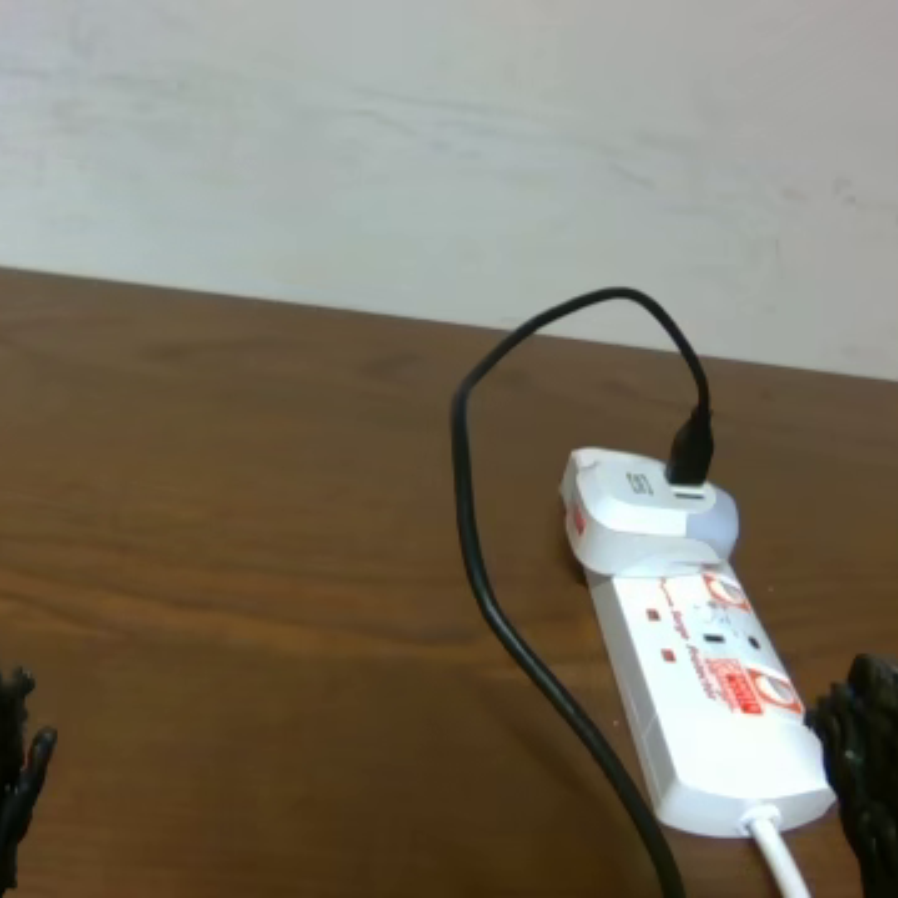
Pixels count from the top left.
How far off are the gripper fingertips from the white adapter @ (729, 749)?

218 mm

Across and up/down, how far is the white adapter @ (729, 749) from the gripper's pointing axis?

right 107 mm, down 135 mm

